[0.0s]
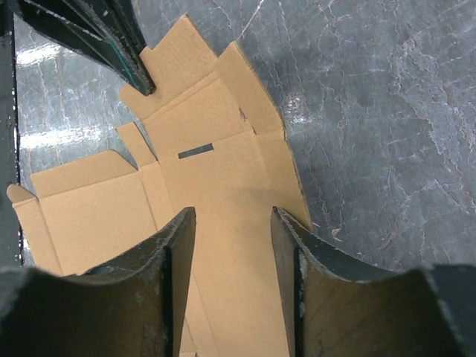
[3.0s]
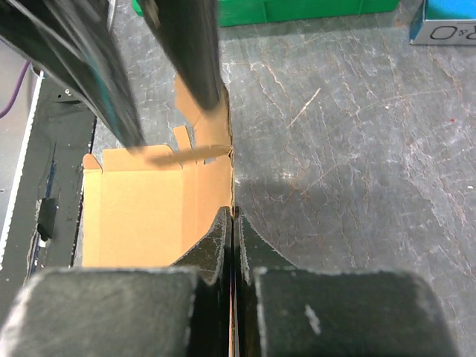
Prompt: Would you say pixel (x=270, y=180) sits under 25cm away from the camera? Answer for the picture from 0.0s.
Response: yes

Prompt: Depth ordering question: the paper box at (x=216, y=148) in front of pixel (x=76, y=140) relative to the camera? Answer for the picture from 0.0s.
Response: yes

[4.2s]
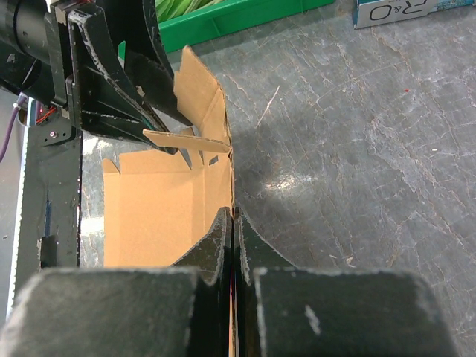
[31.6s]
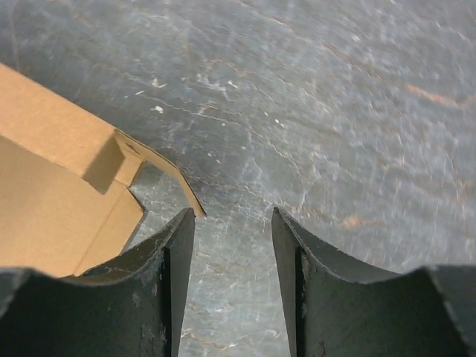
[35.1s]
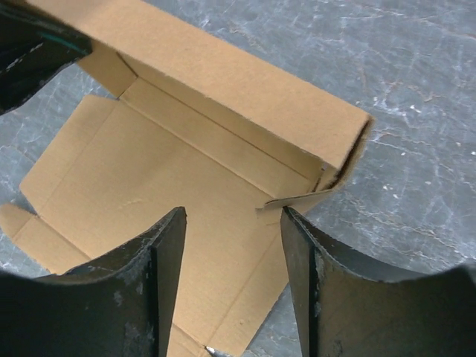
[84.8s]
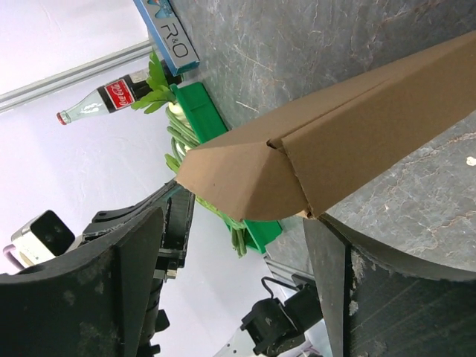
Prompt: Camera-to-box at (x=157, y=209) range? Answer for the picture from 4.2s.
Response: Somewhere near 35.3cm.

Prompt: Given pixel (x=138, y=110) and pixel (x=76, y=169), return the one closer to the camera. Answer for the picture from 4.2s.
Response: Pixel (x=138, y=110), by the look of it.

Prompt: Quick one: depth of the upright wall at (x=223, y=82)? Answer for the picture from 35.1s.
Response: Around 12.5cm.

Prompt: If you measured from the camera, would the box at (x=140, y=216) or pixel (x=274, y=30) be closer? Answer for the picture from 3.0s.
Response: The box at (x=140, y=216) is nearer the lens.

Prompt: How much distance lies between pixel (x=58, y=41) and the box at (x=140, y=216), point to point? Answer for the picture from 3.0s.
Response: approx 26.2cm

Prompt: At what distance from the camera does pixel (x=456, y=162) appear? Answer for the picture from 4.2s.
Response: 31.3cm or so.

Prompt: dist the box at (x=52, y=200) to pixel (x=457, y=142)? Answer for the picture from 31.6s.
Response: They're about 43.6cm apart.

